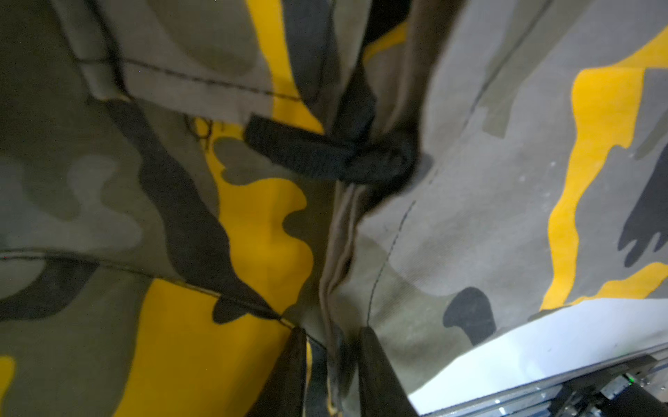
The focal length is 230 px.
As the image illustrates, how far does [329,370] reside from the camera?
0.314ft

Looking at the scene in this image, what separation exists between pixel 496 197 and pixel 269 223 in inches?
3.47

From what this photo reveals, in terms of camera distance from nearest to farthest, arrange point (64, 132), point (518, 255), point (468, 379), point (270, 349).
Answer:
1. point (64, 132)
2. point (270, 349)
3. point (518, 255)
4. point (468, 379)

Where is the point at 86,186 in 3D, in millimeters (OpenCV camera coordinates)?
(-75, -6, 71)

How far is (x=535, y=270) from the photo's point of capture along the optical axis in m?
0.121

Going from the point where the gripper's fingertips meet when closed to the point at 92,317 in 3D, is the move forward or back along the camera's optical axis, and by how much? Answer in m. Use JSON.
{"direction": "back", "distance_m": 0.024}

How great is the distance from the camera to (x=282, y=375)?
68 millimetres

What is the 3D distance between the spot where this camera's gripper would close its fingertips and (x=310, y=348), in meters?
0.010

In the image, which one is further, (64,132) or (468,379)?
(468,379)

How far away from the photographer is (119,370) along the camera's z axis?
71mm

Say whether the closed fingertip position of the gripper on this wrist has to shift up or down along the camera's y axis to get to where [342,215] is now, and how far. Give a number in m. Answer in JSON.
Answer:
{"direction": "up", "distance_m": 0.048}

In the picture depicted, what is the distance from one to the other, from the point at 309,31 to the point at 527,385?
36.6 centimetres

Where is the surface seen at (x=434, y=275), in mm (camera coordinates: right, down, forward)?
(42, 26, 96)

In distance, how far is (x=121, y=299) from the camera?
7.4 centimetres

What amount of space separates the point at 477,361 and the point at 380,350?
0.178 meters

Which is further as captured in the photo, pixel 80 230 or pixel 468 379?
pixel 468 379

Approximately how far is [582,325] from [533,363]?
6.2 centimetres

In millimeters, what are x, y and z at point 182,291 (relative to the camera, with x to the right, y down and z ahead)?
(-54, 28, 83)

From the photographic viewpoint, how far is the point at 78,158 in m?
0.067

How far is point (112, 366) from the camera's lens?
7.1 cm

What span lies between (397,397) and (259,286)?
0.193ft

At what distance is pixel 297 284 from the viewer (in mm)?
100

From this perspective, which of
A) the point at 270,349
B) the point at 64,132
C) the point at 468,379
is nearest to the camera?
the point at 64,132

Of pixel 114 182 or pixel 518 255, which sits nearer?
pixel 114 182

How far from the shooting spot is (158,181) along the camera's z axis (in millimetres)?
77

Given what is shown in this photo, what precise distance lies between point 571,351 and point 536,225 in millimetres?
262

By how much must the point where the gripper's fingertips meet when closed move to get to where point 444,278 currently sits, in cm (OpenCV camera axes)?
(4.8, -2.3, 0.4)
